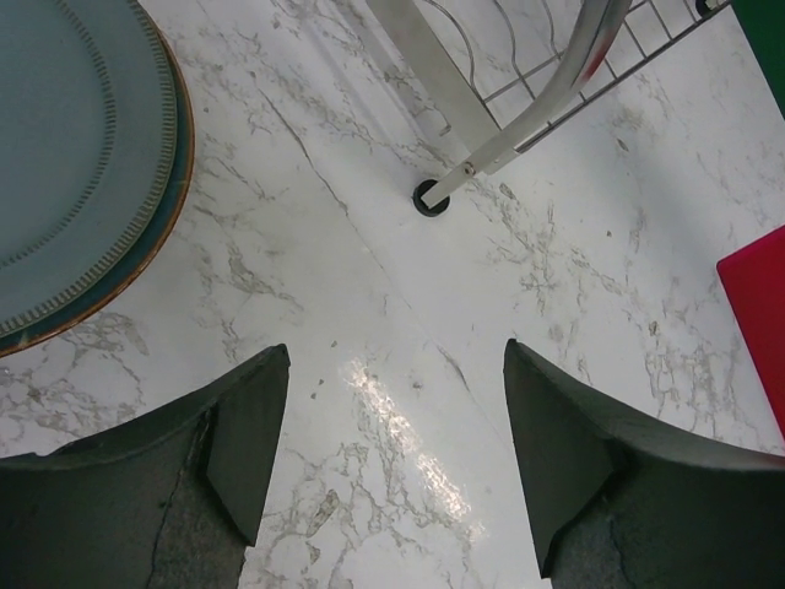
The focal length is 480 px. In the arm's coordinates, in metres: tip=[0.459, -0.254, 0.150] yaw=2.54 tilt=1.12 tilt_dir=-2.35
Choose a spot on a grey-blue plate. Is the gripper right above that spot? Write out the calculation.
Grey-blue plate: pixel (88, 103)
Where the gripper would land: (315, 375)
Gap right in the image: about -0.119 m
Gap up in the image: about 0.124 m
Image right, in the arm's axes = (cos(yaw), sin(yaw)) = (cos(2.54), sin(2.54)) = (-0.824, 0.566)
Image up, in the arm's axes = (-sin(yaw), cos(yaw)) = (-0.566, -0.824)
Move = gap right * image right + gap up * image up = -0.119 * (-0.824, 0.566) + 0.124 * (-0.566, -0.824) = (0.028, -0.170) m
New position = tip + move = (0.459, -0.254) + (0.028, -0.170) = (0.487, -0.424) m
Distance to move = sqrt(0.028^2 + (-0.170)^2) = 0.172 m
Lined up (within 0.02 m)? 0.172 >= 0.02, so no
